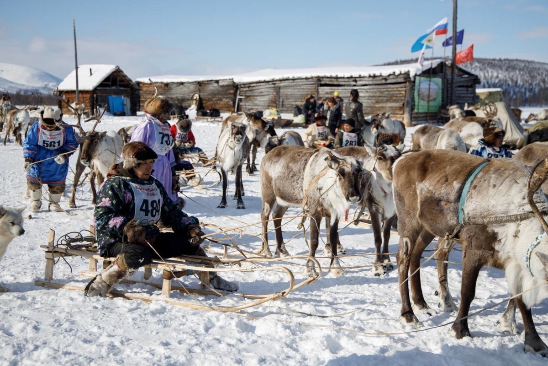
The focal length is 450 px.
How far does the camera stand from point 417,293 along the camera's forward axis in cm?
406

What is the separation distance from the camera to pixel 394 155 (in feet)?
18.1

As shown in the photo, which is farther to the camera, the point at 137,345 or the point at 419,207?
the point at 419,207

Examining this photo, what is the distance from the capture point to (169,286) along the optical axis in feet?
12.8

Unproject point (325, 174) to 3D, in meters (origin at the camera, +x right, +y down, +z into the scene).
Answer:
(0.60, -0.10, 5.20)

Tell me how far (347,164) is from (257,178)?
21.9ft

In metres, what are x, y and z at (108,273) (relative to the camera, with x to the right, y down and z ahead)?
(-1.38, 0.76, 3.75)

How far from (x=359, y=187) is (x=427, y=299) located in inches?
53.3

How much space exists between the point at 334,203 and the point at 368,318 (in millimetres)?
1623

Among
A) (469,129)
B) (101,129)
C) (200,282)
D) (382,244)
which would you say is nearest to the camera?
(200,282)

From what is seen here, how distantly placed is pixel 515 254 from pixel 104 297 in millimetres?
3286

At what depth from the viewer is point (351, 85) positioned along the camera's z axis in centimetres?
2200

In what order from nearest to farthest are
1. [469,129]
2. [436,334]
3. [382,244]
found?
[436,334] → [382,244] → [469,129]

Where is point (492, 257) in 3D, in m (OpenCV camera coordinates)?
(1.66, 0.56, 3.38)

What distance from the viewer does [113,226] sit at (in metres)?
3.67

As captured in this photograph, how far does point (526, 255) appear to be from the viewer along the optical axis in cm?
315

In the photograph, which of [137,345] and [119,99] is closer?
[137,345]

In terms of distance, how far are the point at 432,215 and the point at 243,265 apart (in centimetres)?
230

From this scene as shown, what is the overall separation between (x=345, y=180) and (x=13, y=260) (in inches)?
144

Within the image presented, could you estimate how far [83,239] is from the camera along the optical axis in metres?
4.46

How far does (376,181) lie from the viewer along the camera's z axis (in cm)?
557

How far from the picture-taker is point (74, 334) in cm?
309

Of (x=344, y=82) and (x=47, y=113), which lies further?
(x=344, y=82)
